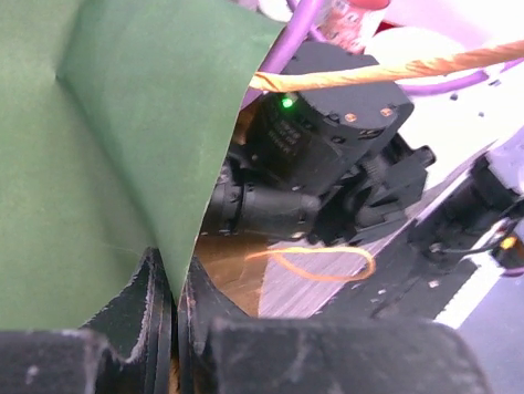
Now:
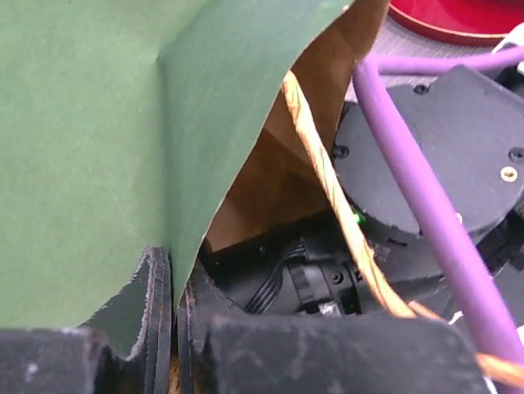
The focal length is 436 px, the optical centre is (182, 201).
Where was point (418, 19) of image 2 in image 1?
hidden
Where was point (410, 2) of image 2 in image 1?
hidden
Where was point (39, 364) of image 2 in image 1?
on the gripper
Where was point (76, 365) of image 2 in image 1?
on the gripper
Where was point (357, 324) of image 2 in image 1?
on the gripper
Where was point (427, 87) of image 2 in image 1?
moved
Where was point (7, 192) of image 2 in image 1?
out of view
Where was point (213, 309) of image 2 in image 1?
on the gripper
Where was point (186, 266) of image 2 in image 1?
on the gripper
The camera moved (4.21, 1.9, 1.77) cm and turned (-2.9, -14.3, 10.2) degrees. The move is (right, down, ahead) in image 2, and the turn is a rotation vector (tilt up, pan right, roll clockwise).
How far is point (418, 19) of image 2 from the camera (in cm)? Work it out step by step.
Same point in image 1: hidden, so can't triangulate
Estimated depth: about 60.6 cm
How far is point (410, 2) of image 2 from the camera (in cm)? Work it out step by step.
Same point in image 1: hidden, so can't triangulate
Estimated depth: about 62.2 cm
